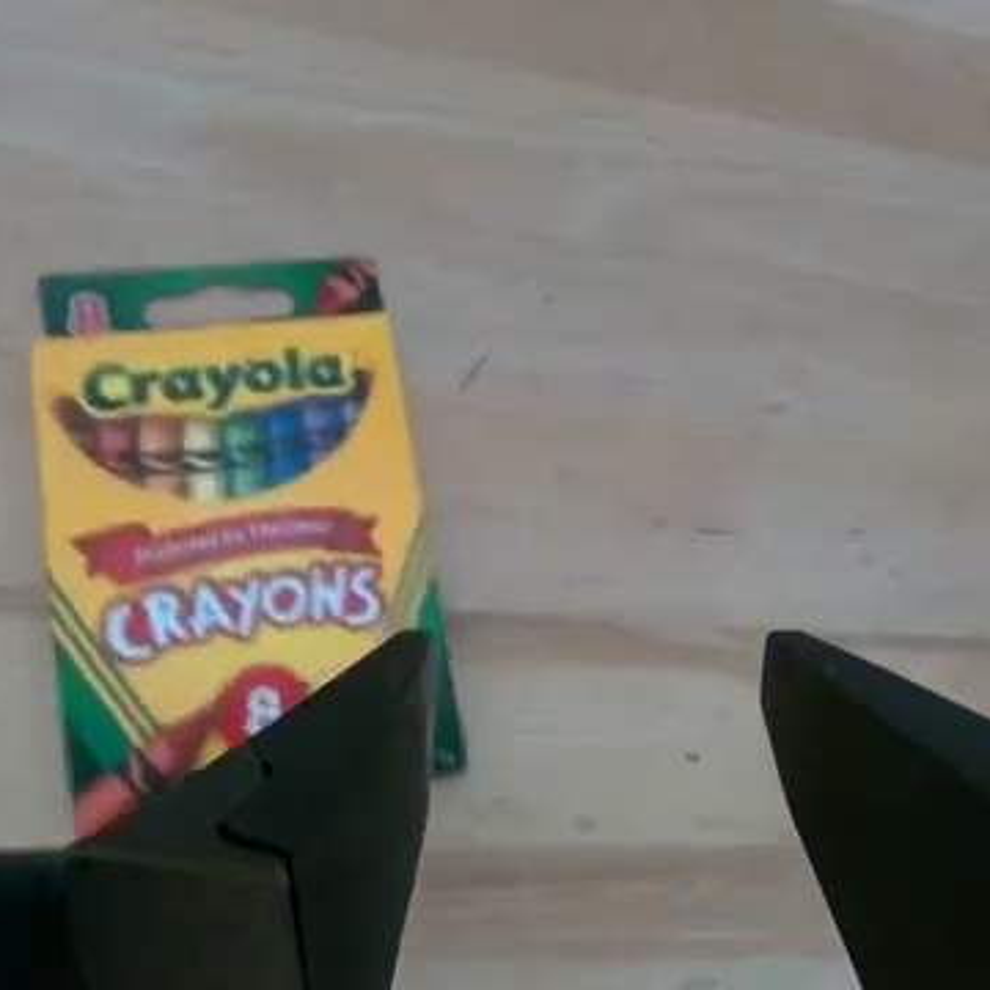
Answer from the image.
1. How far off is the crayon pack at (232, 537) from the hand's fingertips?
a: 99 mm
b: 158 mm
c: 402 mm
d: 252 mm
a
